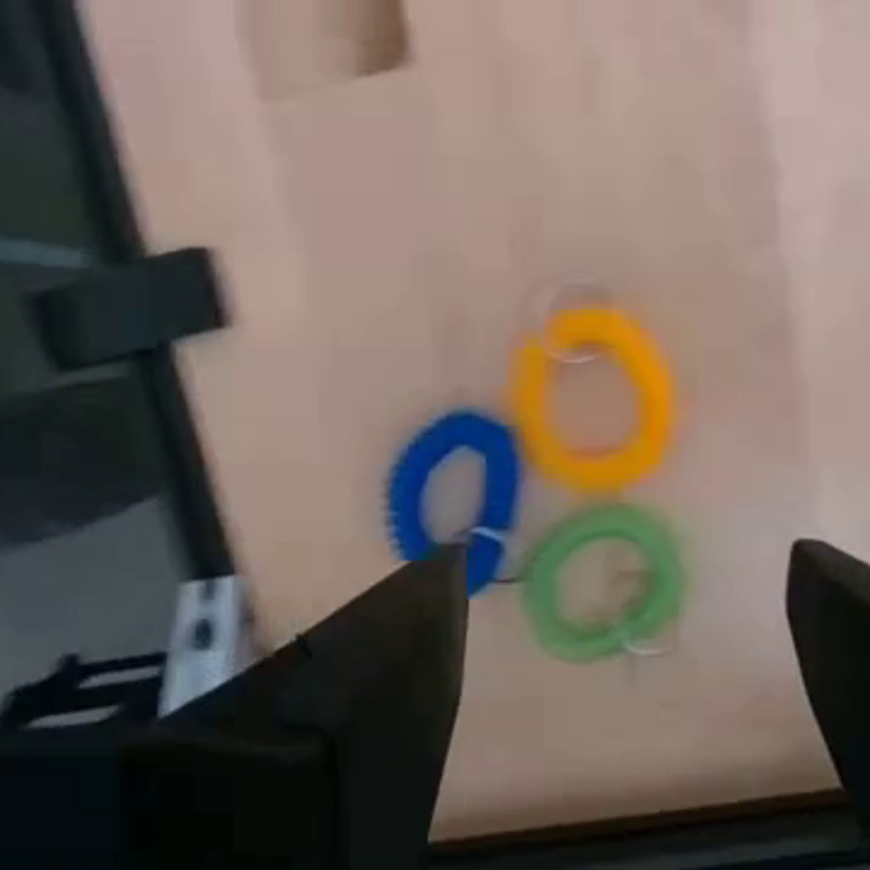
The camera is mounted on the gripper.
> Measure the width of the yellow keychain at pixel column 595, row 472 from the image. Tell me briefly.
For the yellow keychain at pixel column 595, row 472, the width is 4.7 cm.
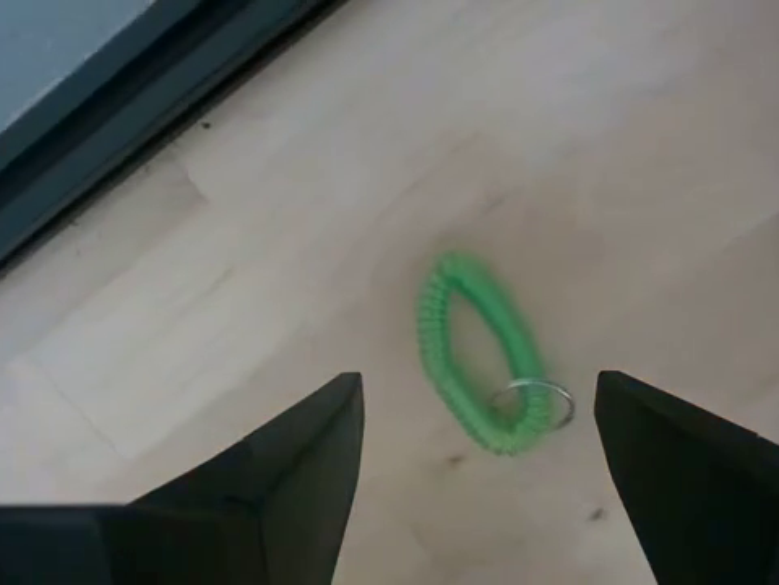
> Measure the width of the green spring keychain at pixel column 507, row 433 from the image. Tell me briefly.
For the green spring keychain at pixel column 507, row 433, the width is 3.0 cm.
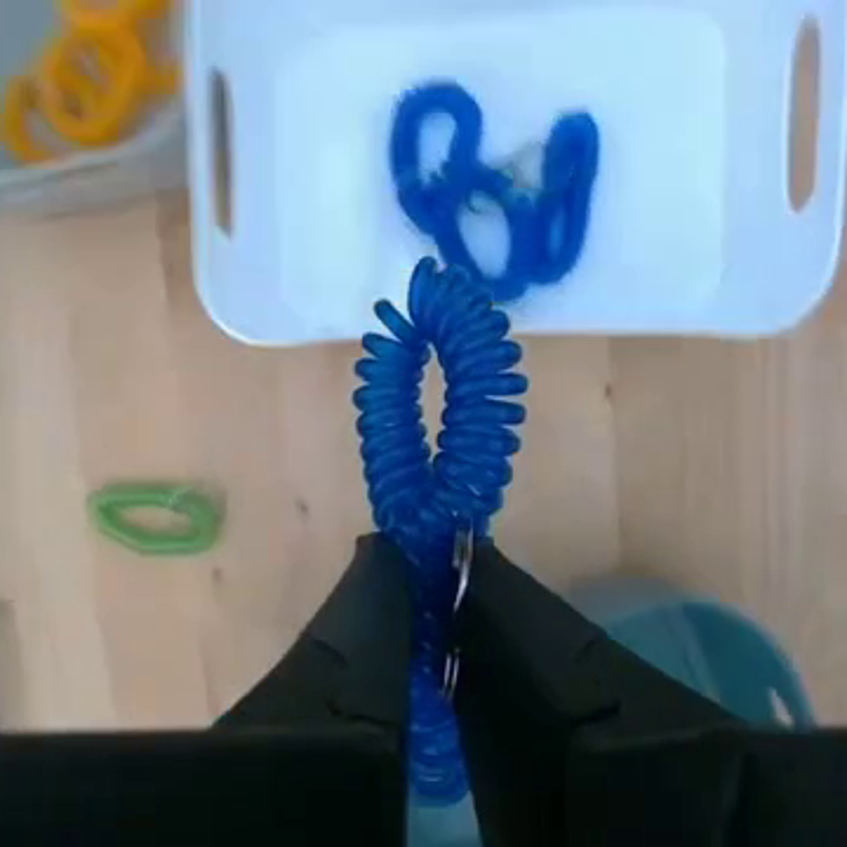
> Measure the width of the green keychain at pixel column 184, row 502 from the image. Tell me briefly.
For the green keychain at pixel column 184, row 502, the width is 3.0 cm.
